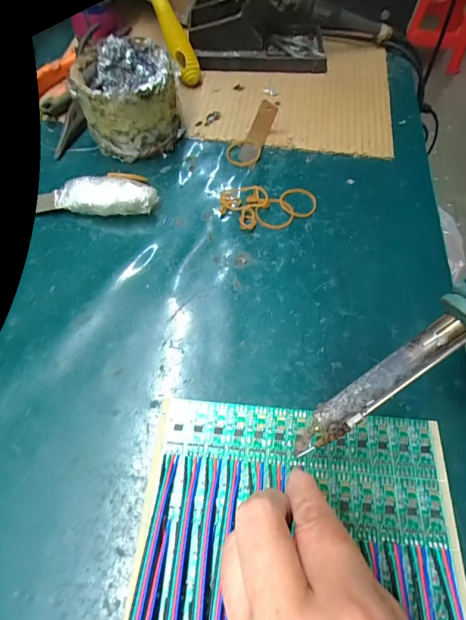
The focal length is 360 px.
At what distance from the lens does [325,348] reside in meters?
0.24

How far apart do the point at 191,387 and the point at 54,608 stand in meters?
0.12

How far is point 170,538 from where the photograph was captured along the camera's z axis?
18.7 cm

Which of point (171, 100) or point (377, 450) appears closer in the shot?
point (377, 450)

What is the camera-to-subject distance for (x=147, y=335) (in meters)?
0.25

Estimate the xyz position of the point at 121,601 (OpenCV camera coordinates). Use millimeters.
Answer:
(-55, 143, 176)

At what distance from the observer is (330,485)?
0.652 ft

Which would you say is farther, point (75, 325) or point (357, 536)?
point (75, 325)

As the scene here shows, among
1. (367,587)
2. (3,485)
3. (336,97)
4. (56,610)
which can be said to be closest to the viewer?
(367,587)

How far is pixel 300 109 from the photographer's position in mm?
355

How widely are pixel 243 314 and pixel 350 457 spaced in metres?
0.11

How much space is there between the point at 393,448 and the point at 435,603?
7.1 centimetres

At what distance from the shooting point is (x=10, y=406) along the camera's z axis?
21.9 cm

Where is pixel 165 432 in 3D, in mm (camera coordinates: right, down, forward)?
(-40, 73, 212)

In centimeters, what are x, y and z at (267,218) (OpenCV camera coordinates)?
(2.9, -7.6, 29.6)

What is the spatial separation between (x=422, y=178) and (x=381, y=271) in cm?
11.6

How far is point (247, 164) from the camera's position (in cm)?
32.5

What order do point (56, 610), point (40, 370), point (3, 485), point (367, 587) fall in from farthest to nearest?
point (40, 370)
point (3, 485)
point (56, 610)
point (367, 587)

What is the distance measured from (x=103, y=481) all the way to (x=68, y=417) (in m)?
0.04

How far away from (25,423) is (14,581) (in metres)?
0.08

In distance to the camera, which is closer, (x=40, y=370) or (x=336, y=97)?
(x=40, y=370)

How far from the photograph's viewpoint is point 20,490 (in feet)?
0.65

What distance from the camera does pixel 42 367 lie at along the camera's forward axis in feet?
0.76
